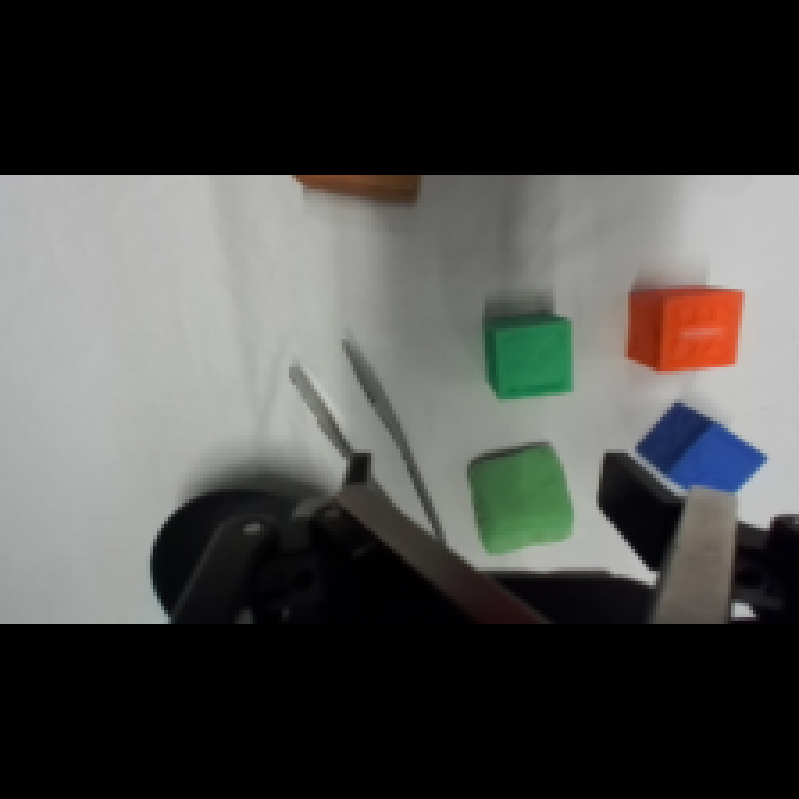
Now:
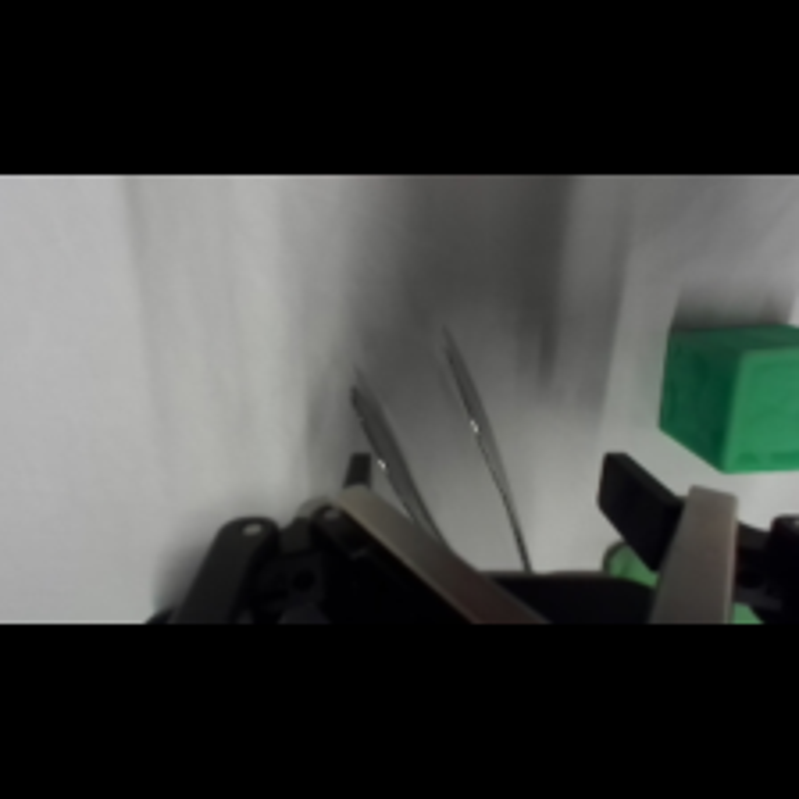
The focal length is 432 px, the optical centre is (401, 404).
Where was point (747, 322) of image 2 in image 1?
[526, 314]
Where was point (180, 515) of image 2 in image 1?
[191, 460]
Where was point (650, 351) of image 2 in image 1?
[472, 334]
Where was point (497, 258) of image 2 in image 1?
[371, 285]
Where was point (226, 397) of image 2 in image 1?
[216, 380]
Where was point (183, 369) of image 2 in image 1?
[189, 364]
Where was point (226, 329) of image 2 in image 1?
[213, 338]
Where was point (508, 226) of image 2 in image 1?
[375, 266]
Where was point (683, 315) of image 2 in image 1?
[487, 312]
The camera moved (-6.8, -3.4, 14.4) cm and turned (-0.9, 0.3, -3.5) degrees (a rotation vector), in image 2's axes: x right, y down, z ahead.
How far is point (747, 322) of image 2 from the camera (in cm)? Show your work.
In image 1: (526, 314)
Lens distortion: small
Without the rotation = (526, 314) rotated by (0.9, -0.3, 3.5) degrees = (529, 315)
Shift in x = 529 - 747 = -218 px
Pixels from centre = 529 - 401 = 128 px
Depth = (focal length × move right - pixels from centre × move ahead) / shift = (432 × (-6.8) - 128 × 14.4) / (-218) = (-2937.6 - 1843.2) / (-218) = -4780.8 / (-218) = 21.9 cm
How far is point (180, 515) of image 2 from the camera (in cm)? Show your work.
In image 1: (191, 460)
Lens distortion: small
Without the rotation = (191, 460) rotated by (0.9, -0.3, 3.5) degrees = (186, 440)
Shift in y = 440 - 515 = -75 px
Pixels from centre = 440 - 404 = 36 px
Depth = (focal length × move down - pixels from centre × move ahead) / shift = (432 × (-3.4) - 36 × 14.4) / (-75) = (-1468.8 - 518.4) / (-75) = -1987.2 / (-75) = 26.5 cm
